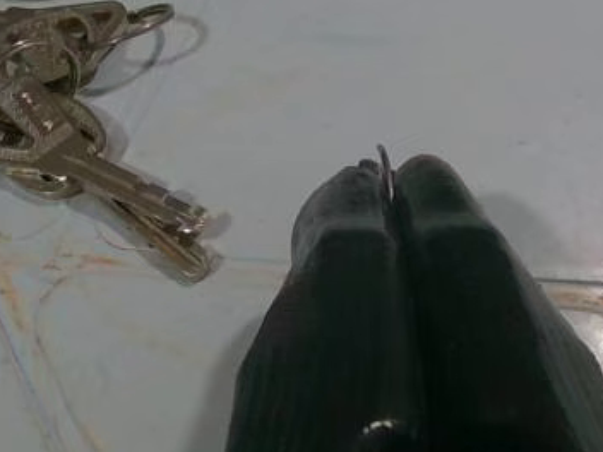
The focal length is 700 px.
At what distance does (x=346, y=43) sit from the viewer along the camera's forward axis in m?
0.153

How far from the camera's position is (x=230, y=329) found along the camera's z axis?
125 mm

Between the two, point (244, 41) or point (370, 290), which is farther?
point (244, 41)

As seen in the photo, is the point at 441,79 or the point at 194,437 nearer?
the point at 194,437

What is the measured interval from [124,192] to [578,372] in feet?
0.300

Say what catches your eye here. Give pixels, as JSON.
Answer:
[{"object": "small ring", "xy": [384, 161]}]

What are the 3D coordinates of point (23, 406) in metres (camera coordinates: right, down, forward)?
(-0.045, 0.029, 0.120)

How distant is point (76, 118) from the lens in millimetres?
142

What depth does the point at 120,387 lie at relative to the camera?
0.120 meters

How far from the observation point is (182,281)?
129 millimetres

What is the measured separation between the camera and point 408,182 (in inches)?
3.73

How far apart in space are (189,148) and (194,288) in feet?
0.101

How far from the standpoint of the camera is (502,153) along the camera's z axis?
5.35 inches

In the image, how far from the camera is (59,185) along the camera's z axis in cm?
13.7

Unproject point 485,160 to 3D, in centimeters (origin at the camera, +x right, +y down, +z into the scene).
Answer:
(3.6, -1.3, 13.6)

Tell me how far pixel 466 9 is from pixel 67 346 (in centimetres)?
10.9
